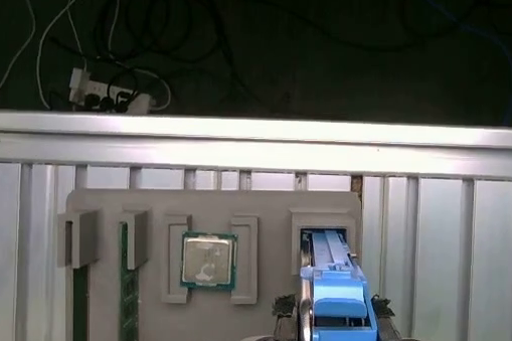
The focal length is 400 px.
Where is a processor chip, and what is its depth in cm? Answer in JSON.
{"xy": [209, 263], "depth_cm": 26.4}
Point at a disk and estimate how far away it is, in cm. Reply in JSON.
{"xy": [338, 314], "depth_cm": 13.9}
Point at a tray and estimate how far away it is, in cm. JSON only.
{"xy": [269, 212], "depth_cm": 27.4}
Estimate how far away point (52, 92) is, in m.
1.118
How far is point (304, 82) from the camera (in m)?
1.099
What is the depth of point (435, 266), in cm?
28.2
